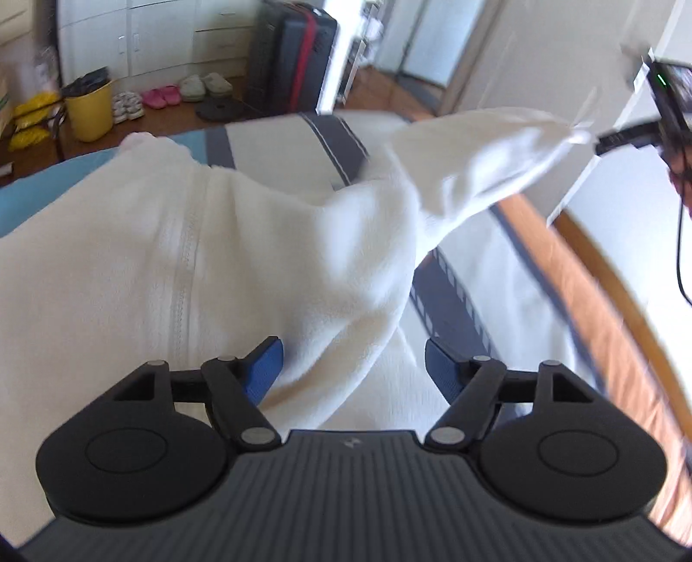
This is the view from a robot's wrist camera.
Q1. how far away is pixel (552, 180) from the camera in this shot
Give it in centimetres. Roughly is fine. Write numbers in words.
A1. one hundred twenty-six centimetres

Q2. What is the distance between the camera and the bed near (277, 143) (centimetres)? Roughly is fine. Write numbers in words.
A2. forty centimetres

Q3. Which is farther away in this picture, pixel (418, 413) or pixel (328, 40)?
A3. pixel (328, 40)

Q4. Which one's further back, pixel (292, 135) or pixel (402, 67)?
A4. pixel (402, 67)

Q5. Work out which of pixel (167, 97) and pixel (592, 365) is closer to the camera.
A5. pixel (592, 365)

